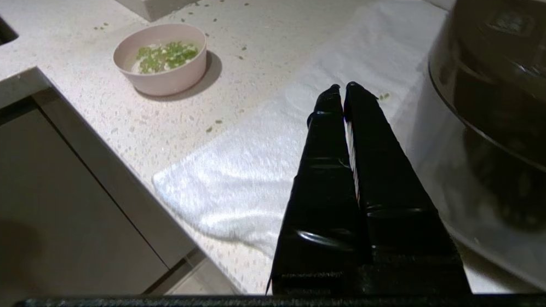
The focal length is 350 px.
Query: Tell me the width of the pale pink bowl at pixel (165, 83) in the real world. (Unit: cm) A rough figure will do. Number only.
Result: 12
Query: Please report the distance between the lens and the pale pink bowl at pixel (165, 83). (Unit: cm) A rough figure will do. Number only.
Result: 45
